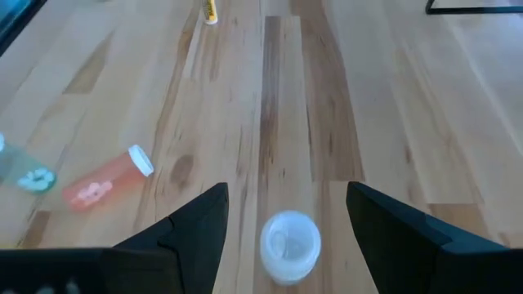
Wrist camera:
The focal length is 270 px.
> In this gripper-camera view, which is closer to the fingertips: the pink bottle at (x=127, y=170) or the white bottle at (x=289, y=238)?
white bottle
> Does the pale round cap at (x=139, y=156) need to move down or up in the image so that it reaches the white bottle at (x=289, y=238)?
down
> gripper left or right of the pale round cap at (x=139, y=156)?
right
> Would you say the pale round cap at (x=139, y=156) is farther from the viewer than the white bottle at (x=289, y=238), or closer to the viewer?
farther
